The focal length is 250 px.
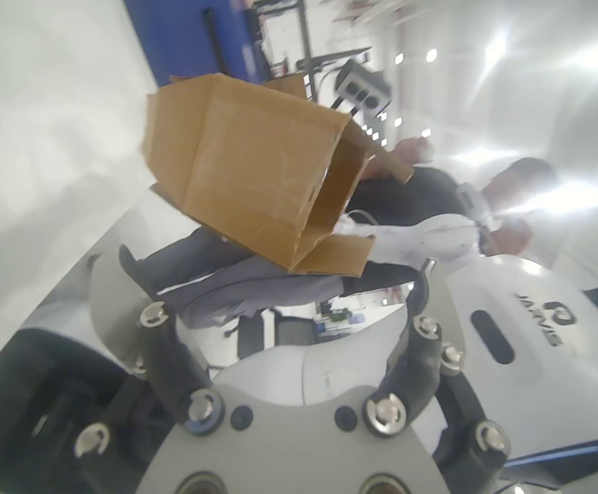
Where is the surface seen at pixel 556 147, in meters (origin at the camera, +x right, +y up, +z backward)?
(4.594, 1.772, -4.066)

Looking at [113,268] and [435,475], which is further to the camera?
[113,268]

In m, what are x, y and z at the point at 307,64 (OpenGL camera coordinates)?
(0.055, 1.231, -1.629)

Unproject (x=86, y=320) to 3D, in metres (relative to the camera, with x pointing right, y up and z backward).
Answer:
(-0.513, -0.178, -0.564)

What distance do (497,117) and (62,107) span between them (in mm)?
6750

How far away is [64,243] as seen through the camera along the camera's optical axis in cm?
25.8

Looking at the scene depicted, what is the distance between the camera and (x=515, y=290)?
0.31 meters

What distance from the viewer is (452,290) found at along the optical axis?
357 mm

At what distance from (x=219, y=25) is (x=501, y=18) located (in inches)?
257.11

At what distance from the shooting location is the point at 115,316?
8.0cm

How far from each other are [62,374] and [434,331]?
77.6 cm

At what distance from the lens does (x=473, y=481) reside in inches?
2.17

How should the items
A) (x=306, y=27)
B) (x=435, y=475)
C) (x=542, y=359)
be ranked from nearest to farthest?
(x=435, y=475) → (x=542, y=359) → (x=306, y=27)

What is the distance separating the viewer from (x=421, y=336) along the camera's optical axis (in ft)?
0.26

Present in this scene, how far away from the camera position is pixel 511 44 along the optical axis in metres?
4.13

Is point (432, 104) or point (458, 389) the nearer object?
point (458, 389)

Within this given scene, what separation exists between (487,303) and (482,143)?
6.66 metres

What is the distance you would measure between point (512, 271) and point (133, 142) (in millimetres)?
627

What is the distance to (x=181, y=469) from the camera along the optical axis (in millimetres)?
49

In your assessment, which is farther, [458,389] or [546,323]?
[546,323]

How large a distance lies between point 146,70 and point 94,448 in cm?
64.0

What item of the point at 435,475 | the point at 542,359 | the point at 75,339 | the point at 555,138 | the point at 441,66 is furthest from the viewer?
the point at 441,66

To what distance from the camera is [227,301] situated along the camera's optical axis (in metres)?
0.85
